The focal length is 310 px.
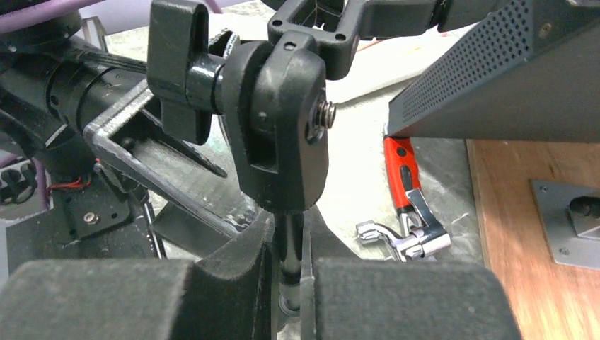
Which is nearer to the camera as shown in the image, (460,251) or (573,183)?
(460,251)

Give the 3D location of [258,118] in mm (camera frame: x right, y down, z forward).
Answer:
(-12, -13, 81)

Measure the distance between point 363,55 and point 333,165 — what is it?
0.185 metres

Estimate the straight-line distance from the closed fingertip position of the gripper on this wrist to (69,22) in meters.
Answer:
0.166

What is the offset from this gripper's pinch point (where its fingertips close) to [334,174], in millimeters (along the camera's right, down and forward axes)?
(40, -11, 220)

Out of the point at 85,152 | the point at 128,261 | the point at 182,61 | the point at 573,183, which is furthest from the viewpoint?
the point at 573,183

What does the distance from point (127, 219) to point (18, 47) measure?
0.196 metres

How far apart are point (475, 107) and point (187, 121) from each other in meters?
0.224

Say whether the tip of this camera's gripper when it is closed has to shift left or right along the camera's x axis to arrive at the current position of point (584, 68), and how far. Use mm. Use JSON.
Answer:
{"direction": "right", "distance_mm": 156}

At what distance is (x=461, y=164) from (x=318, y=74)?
1.187 ft

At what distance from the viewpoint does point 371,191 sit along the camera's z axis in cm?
36.0

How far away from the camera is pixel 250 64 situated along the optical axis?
80 mm

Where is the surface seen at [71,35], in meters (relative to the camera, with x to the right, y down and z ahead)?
(-0.139, -0.079, 0.180)

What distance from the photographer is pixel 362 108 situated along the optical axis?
1.410ft

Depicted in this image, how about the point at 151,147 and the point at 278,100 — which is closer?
the point at 278,100

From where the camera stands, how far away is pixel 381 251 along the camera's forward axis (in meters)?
0.321

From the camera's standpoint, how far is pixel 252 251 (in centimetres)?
8.5

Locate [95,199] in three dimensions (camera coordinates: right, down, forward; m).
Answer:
(-0.224, 0.033, 0.325)

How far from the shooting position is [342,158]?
383 mm

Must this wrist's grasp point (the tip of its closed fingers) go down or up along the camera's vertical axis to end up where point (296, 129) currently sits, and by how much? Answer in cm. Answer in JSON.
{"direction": "up", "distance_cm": 2.9}

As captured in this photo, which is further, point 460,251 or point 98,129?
point 460,251

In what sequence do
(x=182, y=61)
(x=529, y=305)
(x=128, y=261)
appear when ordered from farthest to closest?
(x=529, y=305), (x=182, y=61), (x=128, y=261)

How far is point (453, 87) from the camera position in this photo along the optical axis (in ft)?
0.749

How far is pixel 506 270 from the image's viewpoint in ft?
0.996

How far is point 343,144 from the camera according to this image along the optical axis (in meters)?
0.395

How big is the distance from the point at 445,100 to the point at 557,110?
9.6 centimetres

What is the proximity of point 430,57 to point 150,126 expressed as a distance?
0.413m
